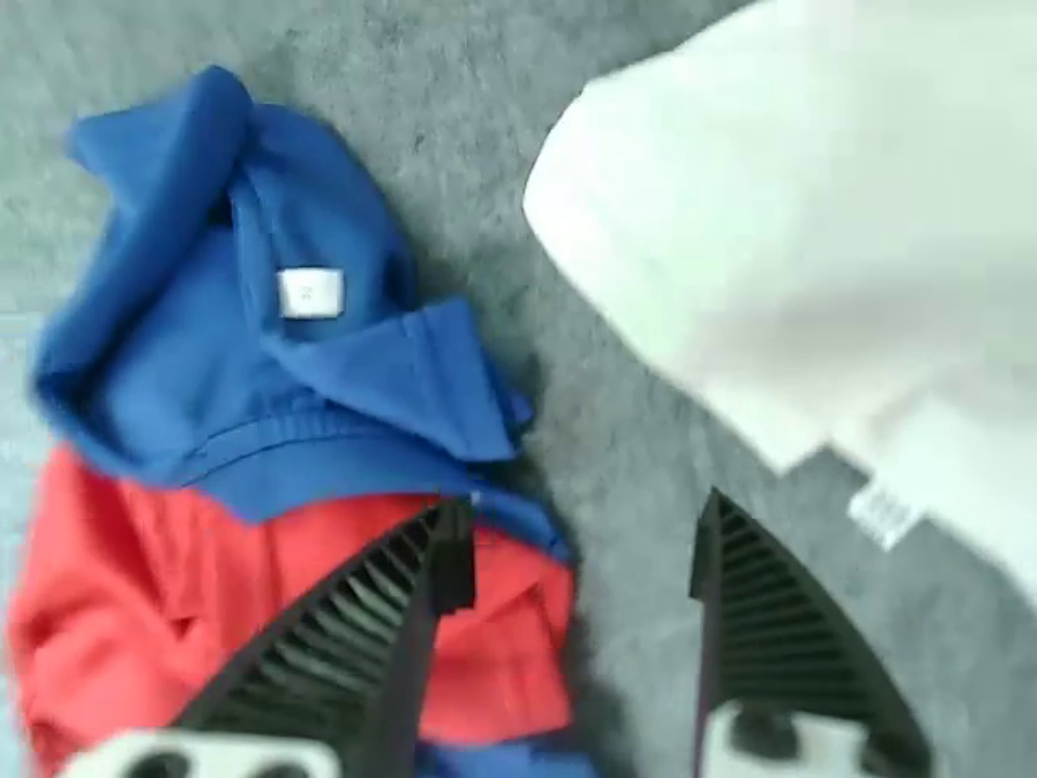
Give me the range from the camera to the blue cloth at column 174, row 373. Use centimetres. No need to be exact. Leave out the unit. 20
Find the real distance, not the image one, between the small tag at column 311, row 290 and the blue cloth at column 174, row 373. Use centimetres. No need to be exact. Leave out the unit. 4
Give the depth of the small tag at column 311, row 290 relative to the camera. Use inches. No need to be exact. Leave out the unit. 8
